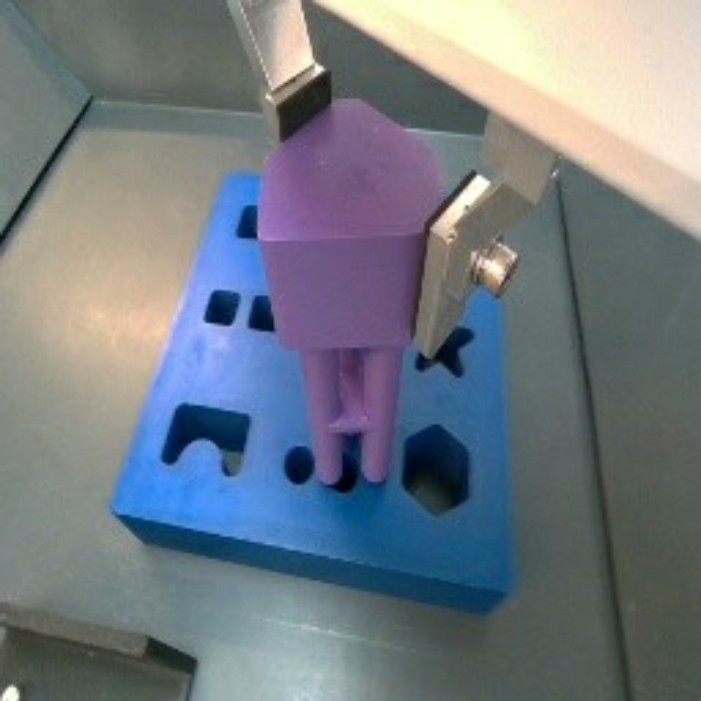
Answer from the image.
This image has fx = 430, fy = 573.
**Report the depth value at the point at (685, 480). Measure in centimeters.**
about 25 cm

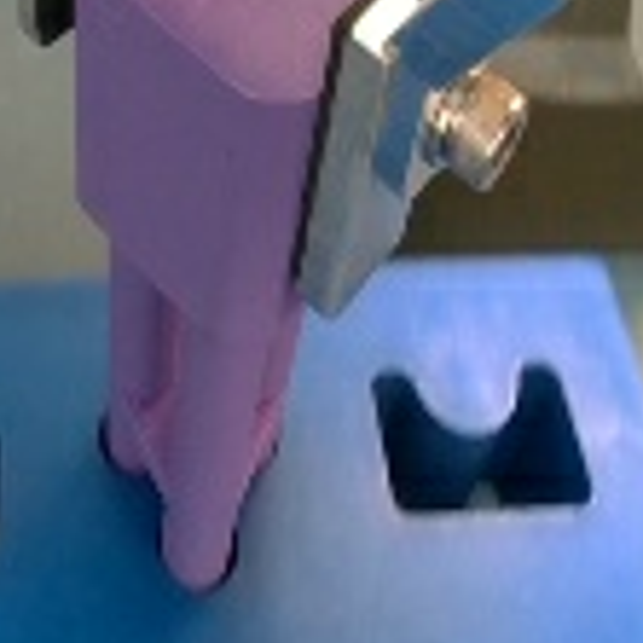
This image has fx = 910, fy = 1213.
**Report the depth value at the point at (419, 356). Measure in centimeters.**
about 25 cm

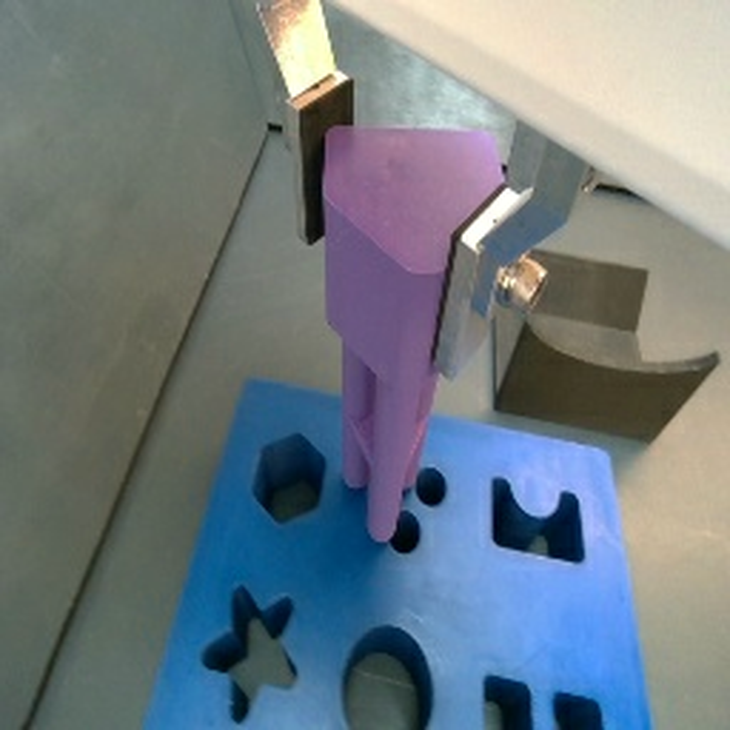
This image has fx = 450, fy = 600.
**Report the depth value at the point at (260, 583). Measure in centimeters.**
about 23 cm

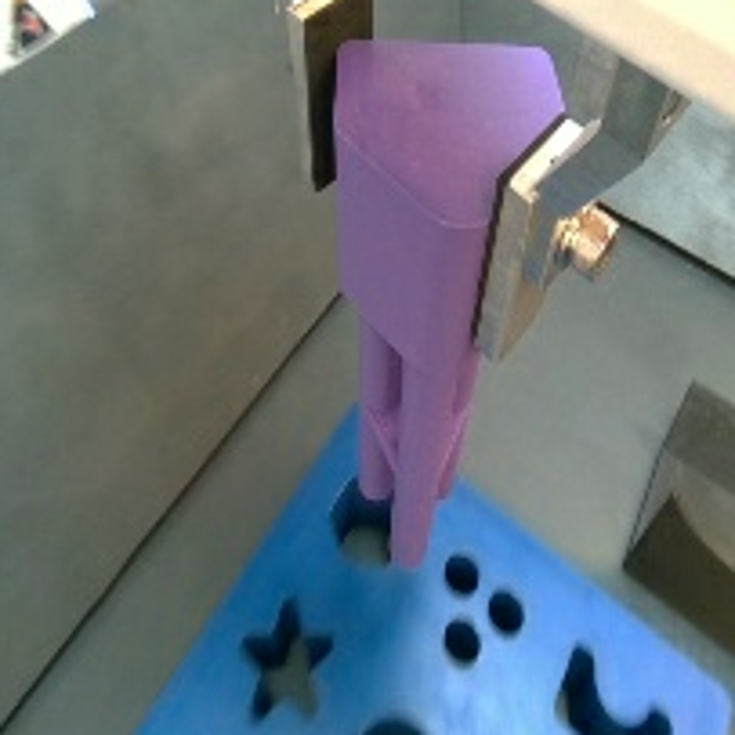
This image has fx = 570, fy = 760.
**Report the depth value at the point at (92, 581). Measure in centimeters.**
about 33 cm

